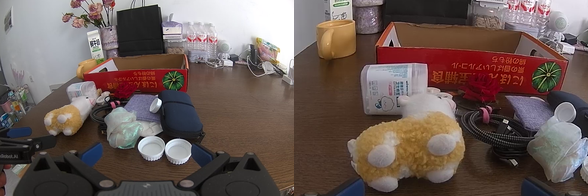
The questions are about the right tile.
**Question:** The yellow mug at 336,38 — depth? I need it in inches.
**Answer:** 19.3 in

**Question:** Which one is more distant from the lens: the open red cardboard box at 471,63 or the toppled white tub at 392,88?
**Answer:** the open red cardboard box

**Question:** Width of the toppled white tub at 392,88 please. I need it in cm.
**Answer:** 8.2 cm

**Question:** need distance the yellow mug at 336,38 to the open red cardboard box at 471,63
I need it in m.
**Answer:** 0.316 m

